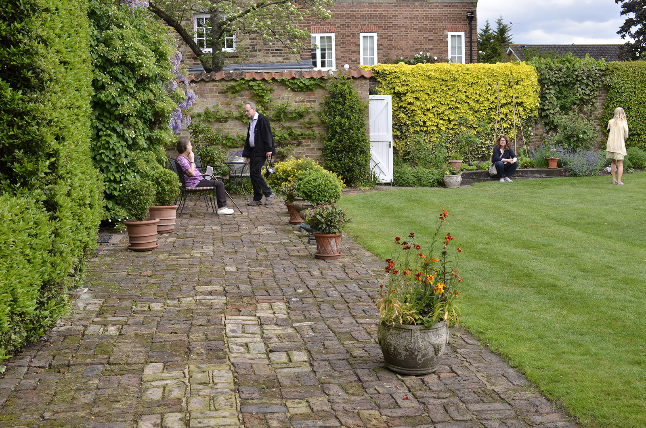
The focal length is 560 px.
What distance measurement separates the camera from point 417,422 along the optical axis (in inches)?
129

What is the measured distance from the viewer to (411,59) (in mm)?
22297

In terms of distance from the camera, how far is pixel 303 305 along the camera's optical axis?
542 centimetres

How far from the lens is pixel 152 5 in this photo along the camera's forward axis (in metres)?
15.9

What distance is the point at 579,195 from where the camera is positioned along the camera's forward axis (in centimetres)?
1230

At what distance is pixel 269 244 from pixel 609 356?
4.95m

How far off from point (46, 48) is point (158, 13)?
13.1 m

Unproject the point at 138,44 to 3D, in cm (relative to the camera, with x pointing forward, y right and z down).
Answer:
(879, -287, -264)

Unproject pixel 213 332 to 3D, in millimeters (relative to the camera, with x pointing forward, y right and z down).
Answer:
(4652, -900, 976)

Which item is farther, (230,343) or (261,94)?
(261,94)

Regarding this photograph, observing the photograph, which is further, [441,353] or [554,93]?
[554,93]

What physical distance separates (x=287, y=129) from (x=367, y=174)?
7.76ft

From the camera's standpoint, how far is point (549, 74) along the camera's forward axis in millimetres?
17547

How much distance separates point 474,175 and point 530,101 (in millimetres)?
3729

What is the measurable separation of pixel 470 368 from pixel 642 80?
56.8ft

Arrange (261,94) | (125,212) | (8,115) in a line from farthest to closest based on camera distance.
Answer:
(261,94) > (125,212) > (8,115)

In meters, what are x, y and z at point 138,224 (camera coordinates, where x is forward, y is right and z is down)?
(7.54, -2.47, 0.14)

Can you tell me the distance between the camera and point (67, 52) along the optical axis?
482cm

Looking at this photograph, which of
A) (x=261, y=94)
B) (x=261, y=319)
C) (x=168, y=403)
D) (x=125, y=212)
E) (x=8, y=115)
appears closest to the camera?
(x=168, y=403)

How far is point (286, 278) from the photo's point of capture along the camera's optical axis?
6363 millimetres

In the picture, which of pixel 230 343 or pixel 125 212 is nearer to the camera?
pixel 230 343

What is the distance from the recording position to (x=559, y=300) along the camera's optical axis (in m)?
5.45

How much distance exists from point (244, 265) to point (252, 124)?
4.96m
